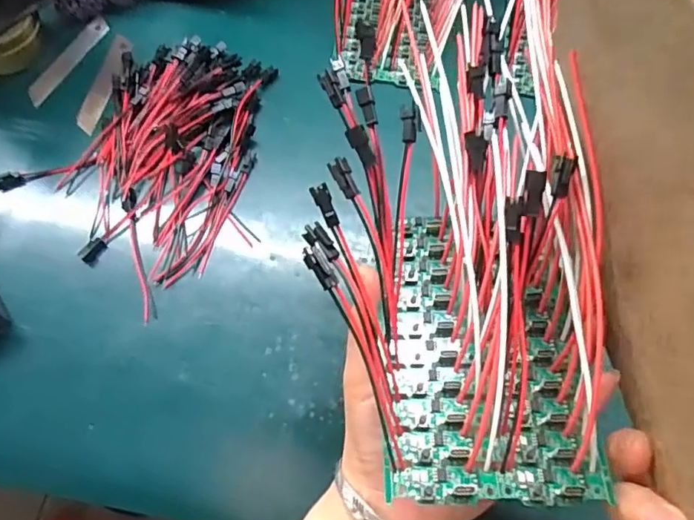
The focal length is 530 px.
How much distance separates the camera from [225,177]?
0.384 meters

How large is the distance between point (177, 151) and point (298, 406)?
202 millimetres

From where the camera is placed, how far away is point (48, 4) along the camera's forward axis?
406mm

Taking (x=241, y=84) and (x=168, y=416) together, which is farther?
(x=241, y=84)

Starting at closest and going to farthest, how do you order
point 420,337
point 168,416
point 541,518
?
point 420,337 → point 168,416 → point 541,518

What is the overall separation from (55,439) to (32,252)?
0.418 ft

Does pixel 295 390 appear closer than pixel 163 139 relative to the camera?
Yes

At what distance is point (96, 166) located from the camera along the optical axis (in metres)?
0.382

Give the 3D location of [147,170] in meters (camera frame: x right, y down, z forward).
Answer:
(-0.146, -0.065, 0.384)

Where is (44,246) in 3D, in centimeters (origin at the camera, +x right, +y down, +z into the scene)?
(-20.8, -0.9, 35.9)

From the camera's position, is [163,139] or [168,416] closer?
[168,416]

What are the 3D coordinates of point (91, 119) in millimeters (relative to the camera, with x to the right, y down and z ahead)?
(-195, -108, 399)

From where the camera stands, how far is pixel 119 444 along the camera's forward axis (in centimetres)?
32.1

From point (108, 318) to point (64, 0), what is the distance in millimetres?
261

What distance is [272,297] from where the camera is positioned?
361 mm

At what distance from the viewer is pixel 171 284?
1.179 feet

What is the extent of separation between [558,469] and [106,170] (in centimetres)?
33.8

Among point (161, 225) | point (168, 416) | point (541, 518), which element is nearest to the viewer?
point (168, 416)

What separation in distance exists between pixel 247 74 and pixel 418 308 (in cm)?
26.1

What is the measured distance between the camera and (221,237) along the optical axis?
0.375 metres

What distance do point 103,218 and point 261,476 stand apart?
0.208 m

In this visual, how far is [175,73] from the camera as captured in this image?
0.405 meters

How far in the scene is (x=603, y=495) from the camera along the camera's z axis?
0.219 meters
